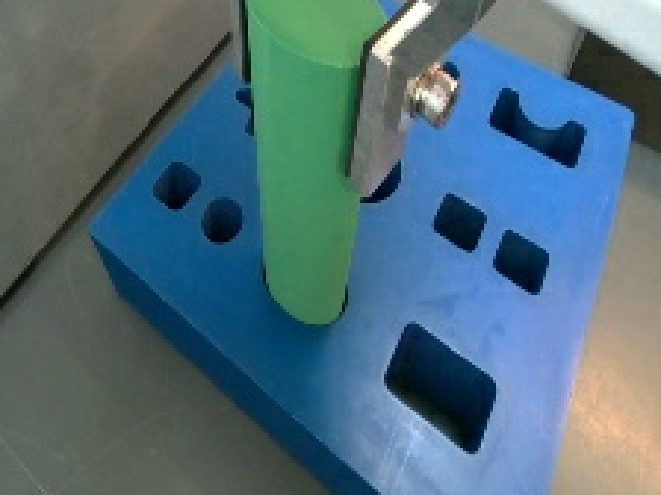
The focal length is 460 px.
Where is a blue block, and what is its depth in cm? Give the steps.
Pixel: (435, 408)
Edge pixels: (96, 222), (582, 336)
Span in pixels = √((582 − 96)² + (336 − 222)²) = 499 px
Real span ≈ 24.3 cm
Depth = focal length × real span / span in pixels = 460 × 24.3 / 499 = 22.4 cm
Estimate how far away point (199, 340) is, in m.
0.23
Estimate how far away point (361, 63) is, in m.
0.12
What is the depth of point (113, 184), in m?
0.32
